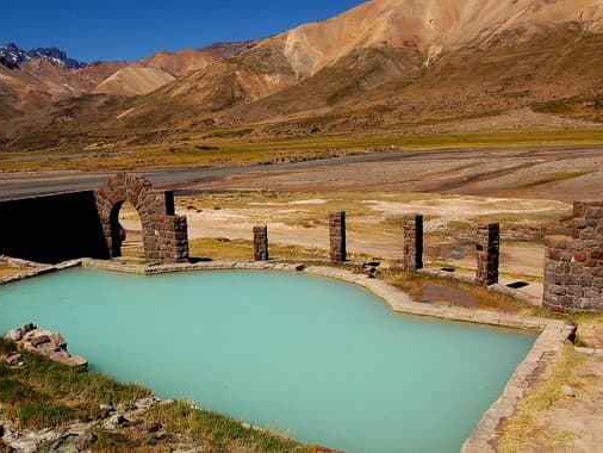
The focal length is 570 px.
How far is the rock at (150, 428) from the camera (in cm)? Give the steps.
Opposite edges: (138, 429), (161, 425)
Real size ~ 36.0 cm
Size in pixels = sqrt((161 - 138)**2 + (429 - 425)**2) = 23 px
Distance from the camera = focal length * real size / size in pixels = 570 * 36.0 / 23 = 892.2 cm
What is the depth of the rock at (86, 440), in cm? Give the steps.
Opposite edges: (92, 431), (76, 449)
Real size ~ 34.2 cm
Size in pixels = sqrt((92 - 76)**2 + (449 - 431)**2) = 24 px
Distance from the camera = focal length * real size / size in pixels = 570 * 34.2 / 24 = 812.2 cm
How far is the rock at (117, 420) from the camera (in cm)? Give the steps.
Opposite edges: (104, 427), (126, 417)
Real size ~ 37.2 cm
Size in pixels = sqrt((126 - 104)**2 + (427 - 417)**2) = 24 px
Distance from the camera = focal length * real size / size in pixels = 570 * 37.2 / 24 = 883.5 cm
